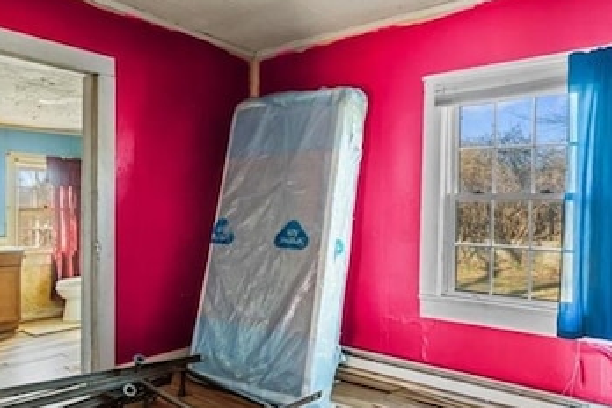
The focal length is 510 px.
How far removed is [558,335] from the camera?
287cm

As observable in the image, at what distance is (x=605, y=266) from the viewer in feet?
8.95

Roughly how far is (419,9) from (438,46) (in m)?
0.28

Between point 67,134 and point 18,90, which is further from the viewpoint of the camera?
point 67,134

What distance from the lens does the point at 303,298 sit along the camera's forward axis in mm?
3145

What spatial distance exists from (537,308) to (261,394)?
1644mm

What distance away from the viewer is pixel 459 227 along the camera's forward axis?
3438 mm

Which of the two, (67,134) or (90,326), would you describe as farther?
(67,134)

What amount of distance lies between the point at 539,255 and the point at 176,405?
7.30 feet

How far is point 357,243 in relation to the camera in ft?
12.2

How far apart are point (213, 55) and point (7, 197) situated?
362cm

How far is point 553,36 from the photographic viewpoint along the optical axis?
306cm

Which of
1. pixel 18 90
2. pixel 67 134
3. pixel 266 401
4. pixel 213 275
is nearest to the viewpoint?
pixel 266 401

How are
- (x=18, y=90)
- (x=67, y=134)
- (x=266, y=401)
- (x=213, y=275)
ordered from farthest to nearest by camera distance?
(x=67, y=134), (x=18, y=90), (x=213, y=275), (x=266, y=401)

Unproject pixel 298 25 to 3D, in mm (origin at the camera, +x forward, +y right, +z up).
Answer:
(3689, -78, 1265)

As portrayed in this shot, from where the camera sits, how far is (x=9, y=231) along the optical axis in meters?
5.82

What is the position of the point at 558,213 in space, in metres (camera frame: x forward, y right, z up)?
(3.15, 1.41, -0.06)

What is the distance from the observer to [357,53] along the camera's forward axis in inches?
148

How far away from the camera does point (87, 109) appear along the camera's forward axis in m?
3.16

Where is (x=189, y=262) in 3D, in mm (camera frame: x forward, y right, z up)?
(3828, -909, -453)

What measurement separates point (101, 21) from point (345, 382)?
286 centimetres

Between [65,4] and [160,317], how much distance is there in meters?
2.15

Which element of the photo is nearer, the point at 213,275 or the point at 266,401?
the point at 266,401
